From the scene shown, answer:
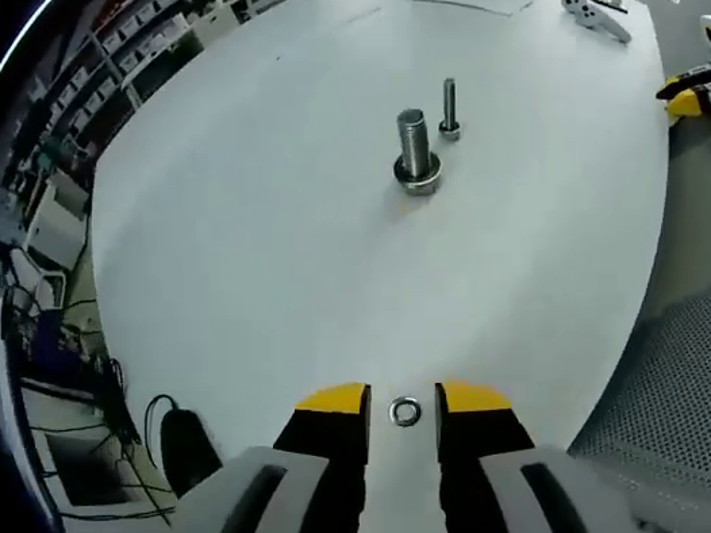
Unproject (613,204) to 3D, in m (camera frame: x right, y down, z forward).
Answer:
(0.213, -0.051, 0.161)

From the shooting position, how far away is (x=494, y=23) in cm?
30.8

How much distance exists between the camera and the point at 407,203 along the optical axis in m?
0.214

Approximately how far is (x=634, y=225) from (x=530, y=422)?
0.599 ft

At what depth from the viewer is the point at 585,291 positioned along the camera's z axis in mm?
150

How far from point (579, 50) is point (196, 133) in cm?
62.7

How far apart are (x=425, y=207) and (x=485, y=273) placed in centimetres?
6.9

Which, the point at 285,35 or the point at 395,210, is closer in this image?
the point at 395,210

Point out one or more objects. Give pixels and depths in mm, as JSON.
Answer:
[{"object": "threaded stud", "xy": [415, 152], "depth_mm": 177}, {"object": "thinner bolt", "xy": [450, 107], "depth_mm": 195}, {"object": "washer", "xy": [407, 410], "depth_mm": 161}, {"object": "tabletop", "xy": [273, 198], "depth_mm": 256}]

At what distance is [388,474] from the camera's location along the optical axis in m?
0.147

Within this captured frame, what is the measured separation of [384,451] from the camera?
0.506ft

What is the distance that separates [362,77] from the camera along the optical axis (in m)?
0.300

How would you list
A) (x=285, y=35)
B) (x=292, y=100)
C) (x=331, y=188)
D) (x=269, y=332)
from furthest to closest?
1. (x=285, y=35)
2. (x=292, y=100)
3. (x=331, y=188)
4. (x=269, y=332)

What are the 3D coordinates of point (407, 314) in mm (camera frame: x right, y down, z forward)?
(34, 32, 184)

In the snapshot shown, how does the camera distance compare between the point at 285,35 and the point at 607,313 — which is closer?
the point at 607,313

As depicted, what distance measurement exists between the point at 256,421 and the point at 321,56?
0.476m

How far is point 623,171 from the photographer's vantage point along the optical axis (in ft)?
0.546

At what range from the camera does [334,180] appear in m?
0.243
